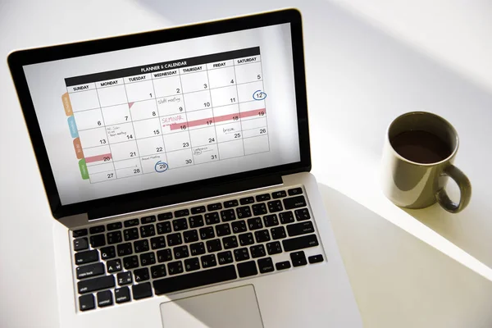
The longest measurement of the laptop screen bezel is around 30.3 cm.
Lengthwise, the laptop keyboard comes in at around 27.3 cm.
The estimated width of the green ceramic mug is 9.2 cm.
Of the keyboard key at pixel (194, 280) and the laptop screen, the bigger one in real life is the laptop screen.
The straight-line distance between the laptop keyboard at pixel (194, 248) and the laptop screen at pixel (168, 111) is 15.8 cm.
